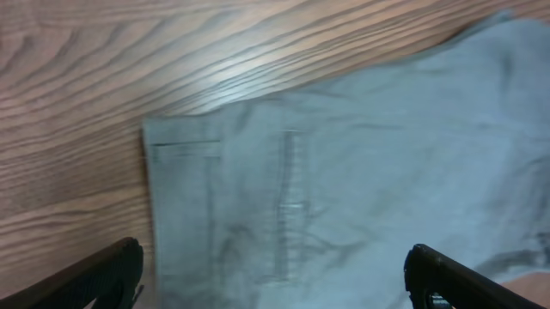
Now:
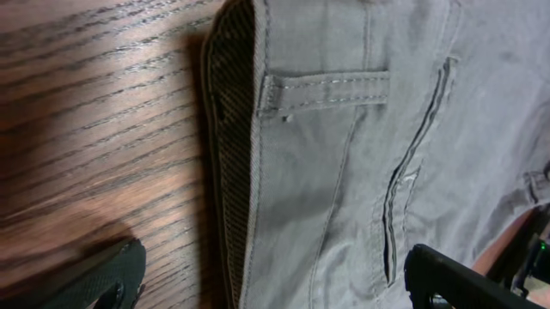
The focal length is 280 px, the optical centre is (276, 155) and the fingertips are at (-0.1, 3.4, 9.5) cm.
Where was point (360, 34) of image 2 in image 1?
[198, 128]
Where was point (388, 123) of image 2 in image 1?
[230, 166]
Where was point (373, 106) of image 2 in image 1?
[214, 157]
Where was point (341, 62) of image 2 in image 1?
[187, 139]
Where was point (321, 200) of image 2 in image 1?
[196, 205]
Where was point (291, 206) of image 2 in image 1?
[178, 205]
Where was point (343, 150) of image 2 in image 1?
[202, 179]
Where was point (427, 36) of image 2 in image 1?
[252, 123]
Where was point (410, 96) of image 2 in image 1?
[249, 153]
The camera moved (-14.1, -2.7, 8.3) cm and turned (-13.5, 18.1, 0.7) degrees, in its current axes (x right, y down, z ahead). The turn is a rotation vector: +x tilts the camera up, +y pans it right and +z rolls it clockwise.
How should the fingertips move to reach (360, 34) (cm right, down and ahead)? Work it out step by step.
In image 1: (198, 128)
Lens distortion: small
With the camera's turn undone = (198, 128) rotated by (13.5, -18.1, -0.7) degrees = (80, 49)
Parallax in x = 80 - 360 = -280 px
Pixels from centre = 80 - 276 = -196 px
Depth = (focal length * move right - pixels from centre * move ahead) / parallax = (280 * (-14.1) - (-196) * 8.3) / (-280) = (-3948 - (-1626.8)) / (-280) = -2321.2 / (-280) = 8.3 cm
Right of the camera = (x - centre x) * depth / focal length = (360 - 276) * 8.3 / 280 = 2.5 cm
Down from the camera = (y - centre y) * depth / focal length = (34 - 155) * 8.3 / 280 = -3.6 cm
From the fingertips = (right, down, depth) - fingertips = (2.5, -3.6, 8.3) - (-0.1, 3.4, 9.5) = (2.6, -7.0, -1.2) cm
Is that point where the fingertips would close? no
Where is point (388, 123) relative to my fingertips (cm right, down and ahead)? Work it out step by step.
In image 1: (230, 166)
Lens distortion: small
With the camera's turn undone = (230, 166) rotated by (13.5, -18.1, -0.7) degrees = (128, 97)
Parallax in x = 128 - 388 = -260 px
Pixels from centre = 128 - 276 = -148 px
Depth = (focal length * move right - pixels from centre * move ahead) / parallax = (280 * (-14.1) - (-148) * 8.3) / (-260) = (-3948 - (-1228.4)) / (-260) = -2719.6 / (-260) = 10.5 cm
Right of the camera = (x - centre x) * depth / focal length = (388 - 276) * 10.5 / 280 = 4.2 cm
Down from the camera = (y - centre y) * depth / focal length = (123 - 155) * 10.5 / 280 = -1.2 cm
From the fingertips = (right, down, depth) - fingertips = (4.2, -1.2, 10.5) - (-0.1, 3.4, 9.5) = (4.3, -4.6, 1.0) cm
Is that point where the fingertips would close? no
